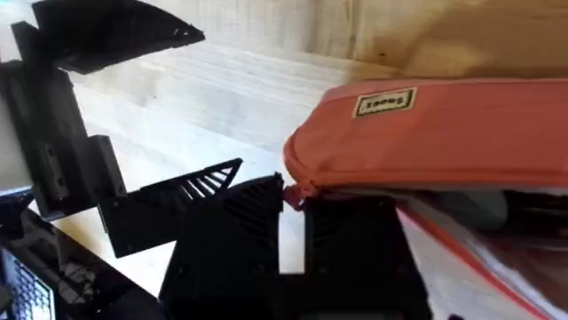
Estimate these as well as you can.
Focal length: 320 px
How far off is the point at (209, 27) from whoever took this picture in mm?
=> 303
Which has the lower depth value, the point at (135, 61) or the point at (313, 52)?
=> point at (313, 52)
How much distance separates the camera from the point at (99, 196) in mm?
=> 232
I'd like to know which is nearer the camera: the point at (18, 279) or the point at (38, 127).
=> point at (38, 127)
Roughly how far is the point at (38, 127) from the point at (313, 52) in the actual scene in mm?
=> 196
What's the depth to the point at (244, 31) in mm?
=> 285
